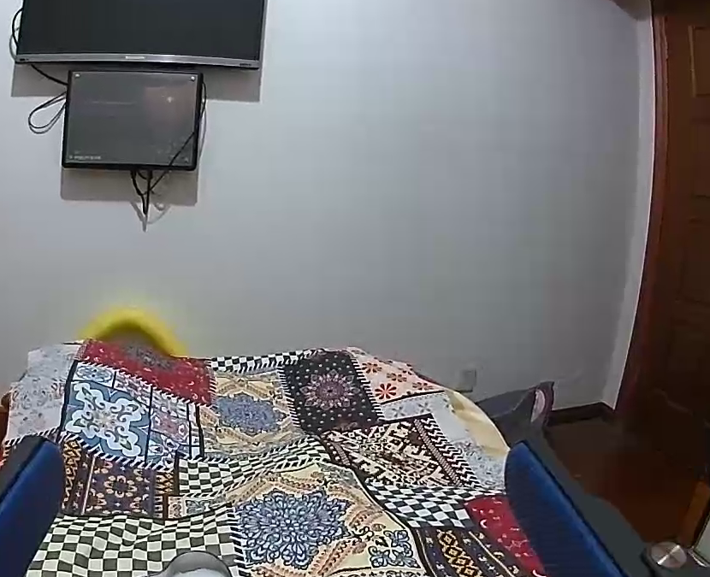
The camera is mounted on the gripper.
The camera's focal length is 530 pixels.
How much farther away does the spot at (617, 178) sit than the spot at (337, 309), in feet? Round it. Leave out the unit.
1
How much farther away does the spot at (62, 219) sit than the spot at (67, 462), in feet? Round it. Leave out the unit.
3
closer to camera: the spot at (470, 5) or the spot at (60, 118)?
spot at (60, 118)
